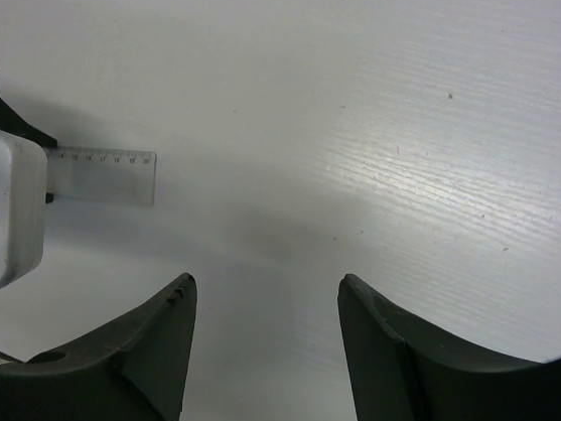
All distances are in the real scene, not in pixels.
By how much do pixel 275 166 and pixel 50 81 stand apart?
6.09 inches

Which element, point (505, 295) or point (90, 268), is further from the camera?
point (90, 268)

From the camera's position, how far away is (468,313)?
0.211m

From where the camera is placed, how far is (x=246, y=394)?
233mm

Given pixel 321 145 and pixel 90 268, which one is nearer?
pixel 321 145

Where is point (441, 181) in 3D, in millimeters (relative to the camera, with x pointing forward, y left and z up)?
(212, -85, 15)

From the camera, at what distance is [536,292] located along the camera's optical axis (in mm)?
206

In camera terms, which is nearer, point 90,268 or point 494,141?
point 494,141

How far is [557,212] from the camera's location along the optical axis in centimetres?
20.4

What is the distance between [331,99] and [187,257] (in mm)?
123

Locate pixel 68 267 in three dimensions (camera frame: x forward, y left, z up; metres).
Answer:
(0.249, 0.136, -0.037)

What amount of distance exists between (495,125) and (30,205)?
0.690ft

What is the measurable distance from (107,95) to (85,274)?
0.371 ft

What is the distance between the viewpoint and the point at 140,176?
0.785 ft

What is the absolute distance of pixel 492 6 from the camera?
20.6 cm

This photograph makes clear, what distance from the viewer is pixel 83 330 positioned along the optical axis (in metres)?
0.249

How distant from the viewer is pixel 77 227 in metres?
0.247

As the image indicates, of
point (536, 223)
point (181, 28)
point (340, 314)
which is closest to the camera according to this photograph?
point (340, 314)

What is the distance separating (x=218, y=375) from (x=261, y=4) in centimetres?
21.8

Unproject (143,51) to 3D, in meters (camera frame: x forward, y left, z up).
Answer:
(0.237, 0.082, 0.095)

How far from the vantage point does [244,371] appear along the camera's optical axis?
233mm

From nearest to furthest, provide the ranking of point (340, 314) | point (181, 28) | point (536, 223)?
point (340, 314) → point (536, 223) → point (181, 28)
